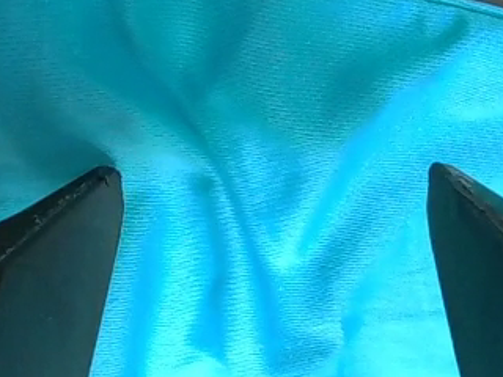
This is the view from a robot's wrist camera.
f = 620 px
Find the depth of the teal cloth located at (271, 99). Write numbers in words. Answer: Sixteen centimetres
